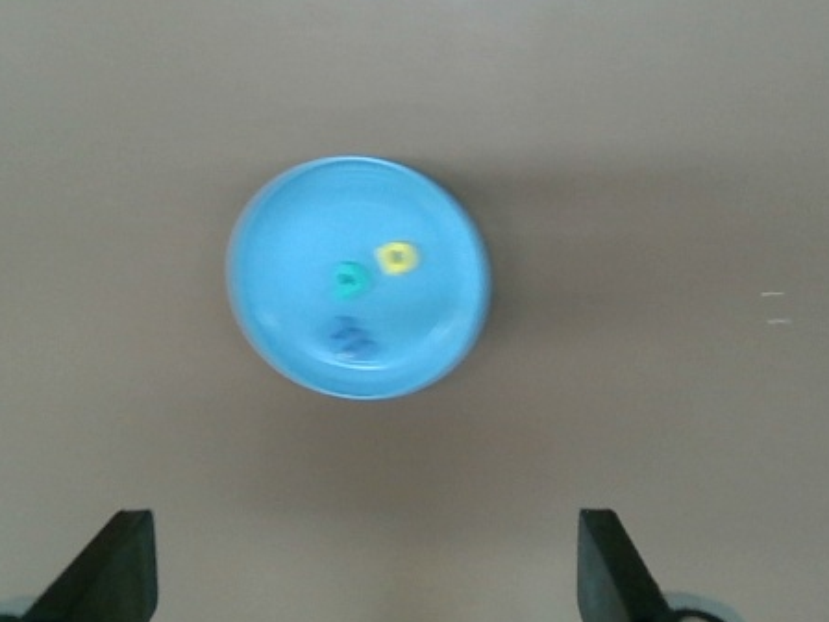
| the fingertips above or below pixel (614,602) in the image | above |
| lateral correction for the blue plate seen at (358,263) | left |
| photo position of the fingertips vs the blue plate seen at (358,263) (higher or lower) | lower |
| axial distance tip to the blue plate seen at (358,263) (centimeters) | 40.7 |
